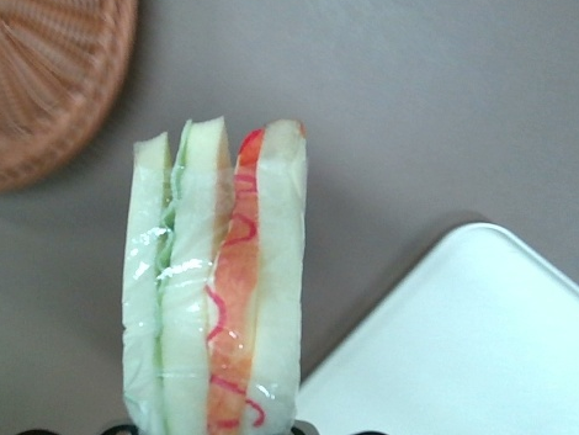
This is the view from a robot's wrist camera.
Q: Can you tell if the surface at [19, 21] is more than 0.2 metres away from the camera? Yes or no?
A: Yes
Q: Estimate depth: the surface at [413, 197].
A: 38.5 centimetres
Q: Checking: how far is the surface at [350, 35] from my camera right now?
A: 35.4 centimetres
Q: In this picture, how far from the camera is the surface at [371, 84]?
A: 36.3 centimetres
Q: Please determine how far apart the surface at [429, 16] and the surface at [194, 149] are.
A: 26.9 centimetres
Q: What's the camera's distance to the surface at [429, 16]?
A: 34.9 centimetres
